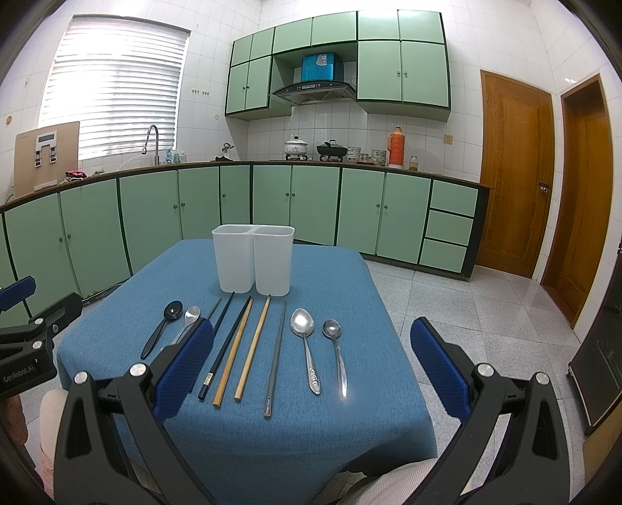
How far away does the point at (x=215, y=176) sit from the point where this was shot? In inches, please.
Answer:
72.1 inches or so.
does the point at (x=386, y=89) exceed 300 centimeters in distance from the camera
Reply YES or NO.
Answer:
NO
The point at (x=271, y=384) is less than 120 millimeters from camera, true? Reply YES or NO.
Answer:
NO
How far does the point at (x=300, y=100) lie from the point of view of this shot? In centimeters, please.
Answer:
Approximately 214.7 centimeters.
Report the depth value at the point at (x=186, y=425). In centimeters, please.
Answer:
18.2 centimeters.
